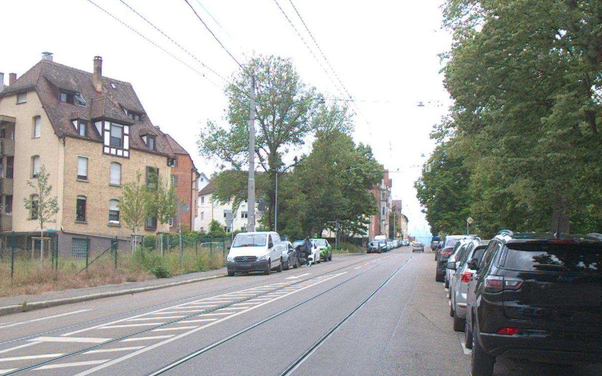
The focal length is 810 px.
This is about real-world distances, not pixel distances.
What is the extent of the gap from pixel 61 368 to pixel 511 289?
17.0 feet

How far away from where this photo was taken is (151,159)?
2743 inches

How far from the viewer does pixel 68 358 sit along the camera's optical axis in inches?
405

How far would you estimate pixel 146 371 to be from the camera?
9160 millimetres

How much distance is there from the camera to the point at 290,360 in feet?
32.7

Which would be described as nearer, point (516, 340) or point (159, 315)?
point (516, 340)

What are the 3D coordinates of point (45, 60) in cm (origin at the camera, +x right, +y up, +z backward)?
(-2148, 1021, -6797)

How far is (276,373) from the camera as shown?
8831 millimetres

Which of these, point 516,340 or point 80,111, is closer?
point 516,340

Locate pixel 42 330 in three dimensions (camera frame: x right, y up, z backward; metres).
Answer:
(-4.29, -2.25, -13.22)

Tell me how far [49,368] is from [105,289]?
15.0m

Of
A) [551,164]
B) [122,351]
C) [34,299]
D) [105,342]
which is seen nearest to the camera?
[122,351]

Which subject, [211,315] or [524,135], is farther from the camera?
[524,135]

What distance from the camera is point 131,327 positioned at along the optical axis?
44.7 ft

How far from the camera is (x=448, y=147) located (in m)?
33.2

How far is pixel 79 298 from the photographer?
2050 centimetres

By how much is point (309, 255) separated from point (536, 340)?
120 ft

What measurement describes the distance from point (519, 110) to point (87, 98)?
53.1 metres

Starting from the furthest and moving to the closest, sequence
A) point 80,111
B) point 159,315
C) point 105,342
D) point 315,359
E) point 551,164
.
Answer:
point 80,111, point 551,164, point 159,315, point 105,342, point 315,359

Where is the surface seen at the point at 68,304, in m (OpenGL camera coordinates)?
(-5.76, -2.76, -19.78)

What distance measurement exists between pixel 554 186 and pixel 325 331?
10.6 metres

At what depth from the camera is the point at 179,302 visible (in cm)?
1913

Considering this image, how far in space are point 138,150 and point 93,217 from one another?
7407 millimetres
